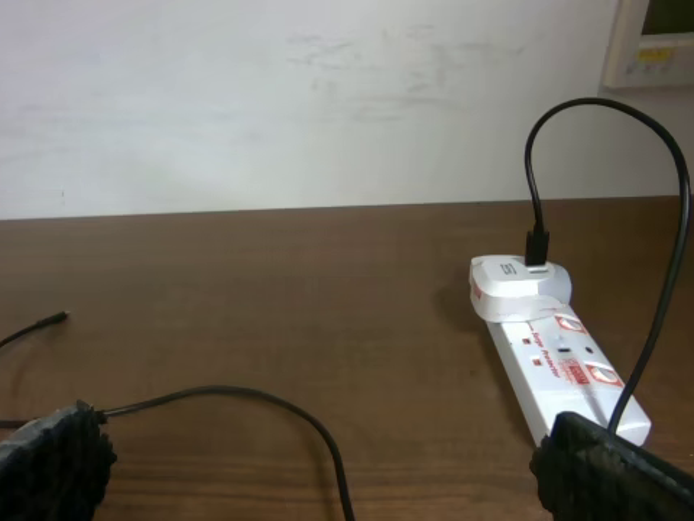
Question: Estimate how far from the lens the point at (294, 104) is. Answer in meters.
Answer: 0.557 m

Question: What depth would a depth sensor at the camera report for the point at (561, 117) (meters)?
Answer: 0.573 m

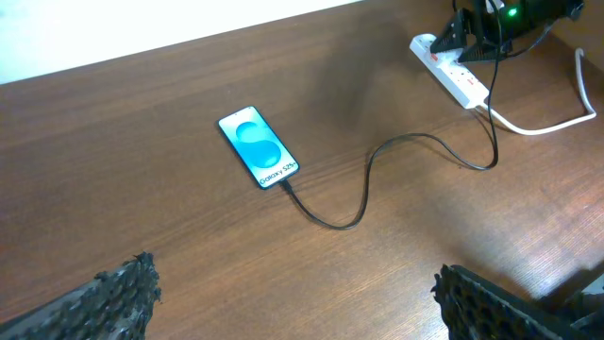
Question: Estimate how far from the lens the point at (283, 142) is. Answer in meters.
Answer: 0.547 m

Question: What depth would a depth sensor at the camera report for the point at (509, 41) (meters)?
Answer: 0.539 m

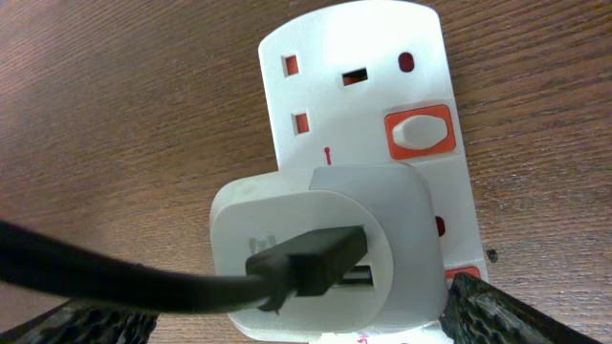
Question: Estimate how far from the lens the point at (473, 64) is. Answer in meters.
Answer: 0.124 m

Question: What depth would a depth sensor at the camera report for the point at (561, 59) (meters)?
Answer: 0.115 m

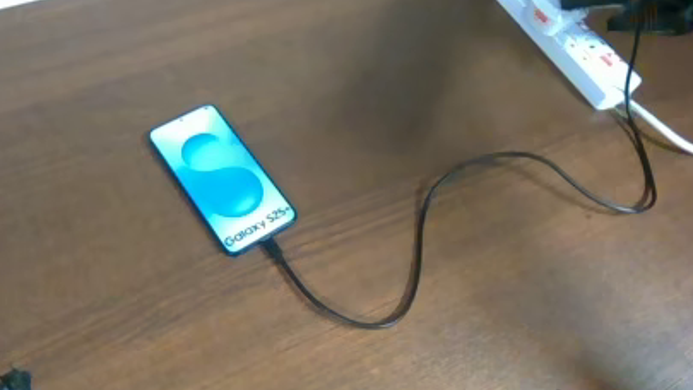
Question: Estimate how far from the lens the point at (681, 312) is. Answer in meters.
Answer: 0.543 m

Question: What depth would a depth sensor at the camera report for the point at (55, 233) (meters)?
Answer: 0.470 m

